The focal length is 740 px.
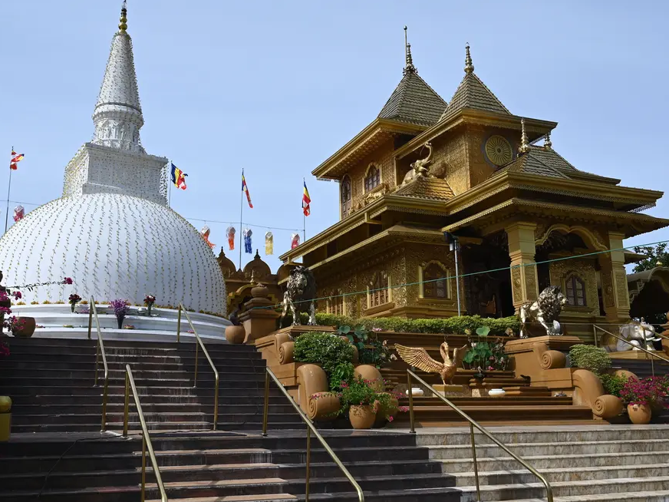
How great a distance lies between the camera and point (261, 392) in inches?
549

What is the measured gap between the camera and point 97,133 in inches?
1021

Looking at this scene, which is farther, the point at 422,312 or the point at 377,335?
the point at 422,312

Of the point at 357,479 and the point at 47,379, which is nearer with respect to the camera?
the point at 357,479

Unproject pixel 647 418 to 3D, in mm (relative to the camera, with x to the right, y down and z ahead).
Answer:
(6197, 3321, 14823)

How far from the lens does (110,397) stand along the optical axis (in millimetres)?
12770

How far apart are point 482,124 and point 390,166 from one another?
5.20 m

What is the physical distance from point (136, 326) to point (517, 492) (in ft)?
38.8

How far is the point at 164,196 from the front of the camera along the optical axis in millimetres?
25798

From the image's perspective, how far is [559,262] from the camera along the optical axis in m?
26.2

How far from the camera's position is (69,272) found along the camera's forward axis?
19805 millimetres

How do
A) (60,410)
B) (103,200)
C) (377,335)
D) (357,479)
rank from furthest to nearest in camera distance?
(103,200) > (377,335) > (60,410) > (357,479)

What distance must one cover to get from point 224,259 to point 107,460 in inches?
903

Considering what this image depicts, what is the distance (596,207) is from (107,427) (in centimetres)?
1944

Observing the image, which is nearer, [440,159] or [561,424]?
[561,424]

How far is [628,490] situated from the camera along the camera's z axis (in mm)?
10912

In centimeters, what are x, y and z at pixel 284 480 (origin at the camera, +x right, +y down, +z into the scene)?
(-63, 286, 928)

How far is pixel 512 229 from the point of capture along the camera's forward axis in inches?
960

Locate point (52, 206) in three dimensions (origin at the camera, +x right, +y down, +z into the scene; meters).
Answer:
(-8.50, -1.35, 22.29)

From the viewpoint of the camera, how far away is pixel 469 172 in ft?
91.5

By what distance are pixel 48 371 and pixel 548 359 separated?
420 inches

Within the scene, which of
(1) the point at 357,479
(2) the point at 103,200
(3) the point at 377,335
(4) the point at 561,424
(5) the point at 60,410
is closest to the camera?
(1) the point at 357,479

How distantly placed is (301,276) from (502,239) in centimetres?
1191
